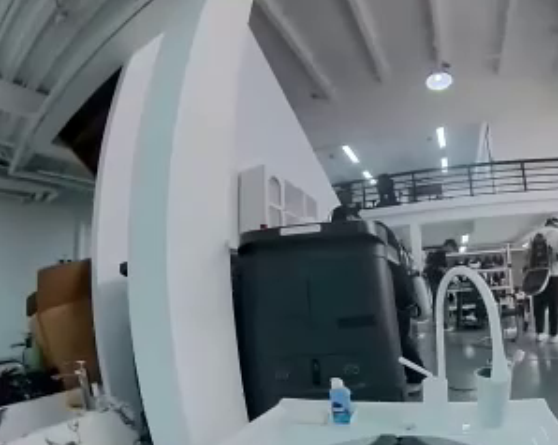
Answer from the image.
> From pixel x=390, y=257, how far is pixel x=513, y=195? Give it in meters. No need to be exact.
5.67 meters
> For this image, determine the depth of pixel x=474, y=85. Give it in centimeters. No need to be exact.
511 centimeters
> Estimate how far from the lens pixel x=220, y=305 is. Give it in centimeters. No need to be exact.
89 centimeters
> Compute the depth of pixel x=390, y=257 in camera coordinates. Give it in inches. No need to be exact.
38 inches
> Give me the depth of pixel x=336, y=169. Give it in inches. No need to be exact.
283 inches
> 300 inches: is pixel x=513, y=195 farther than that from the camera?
no
